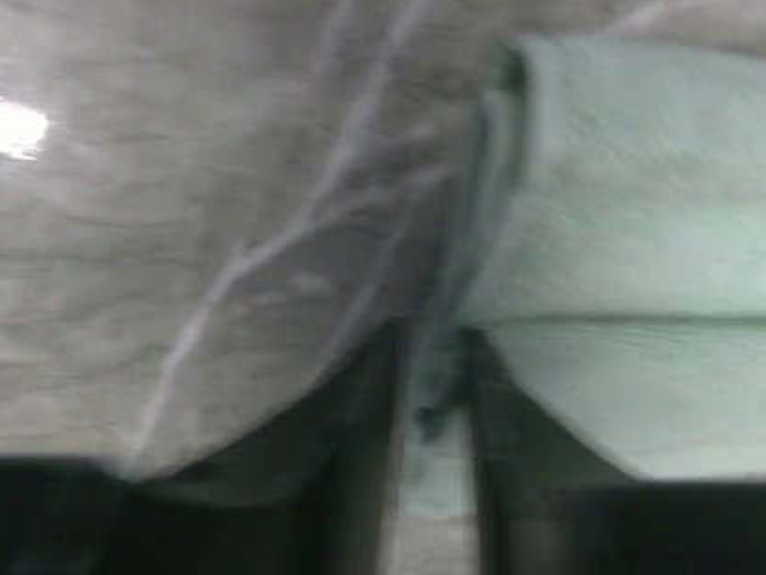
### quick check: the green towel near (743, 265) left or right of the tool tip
Right.

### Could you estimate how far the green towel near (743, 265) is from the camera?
About 7.0in.

